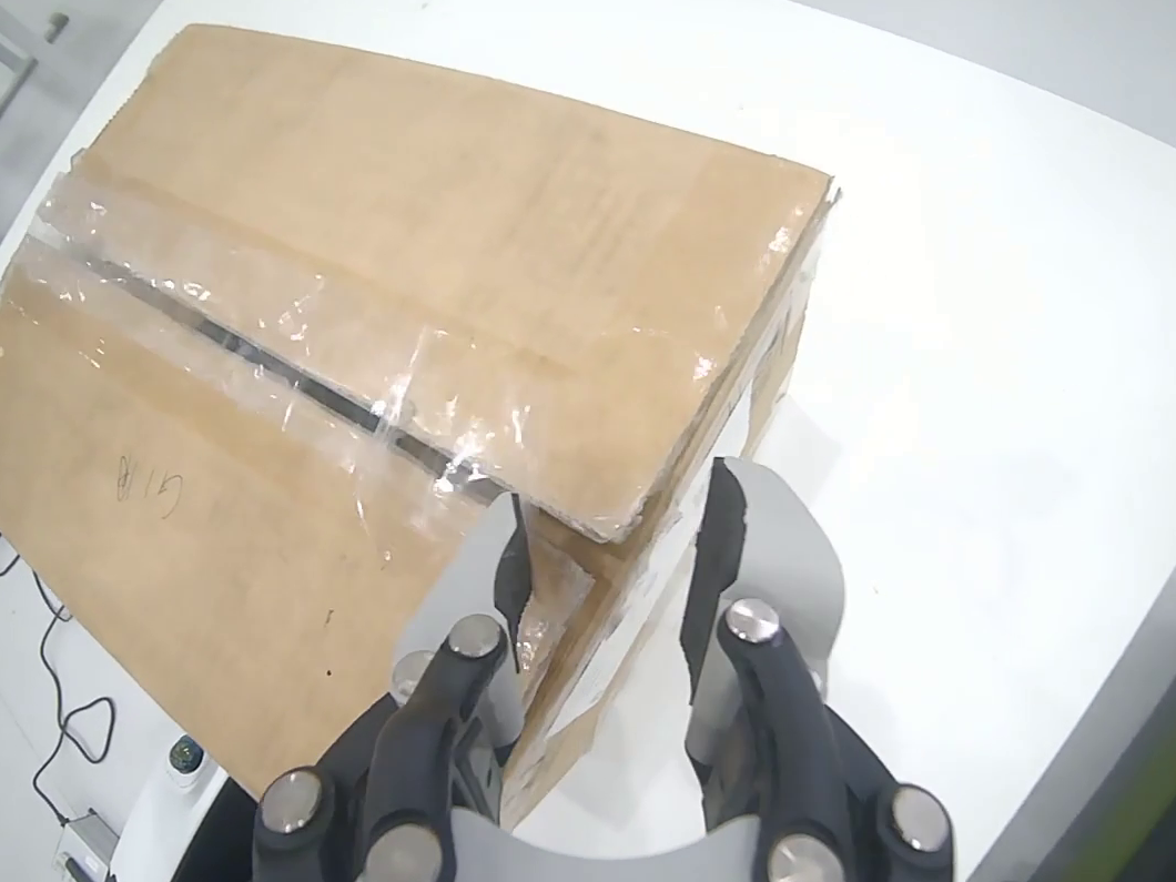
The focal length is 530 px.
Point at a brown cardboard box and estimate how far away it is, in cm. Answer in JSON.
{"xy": [550, 293], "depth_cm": 15.4}
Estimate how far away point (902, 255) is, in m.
0.293
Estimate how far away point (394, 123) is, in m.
0.181
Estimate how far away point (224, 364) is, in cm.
18.0
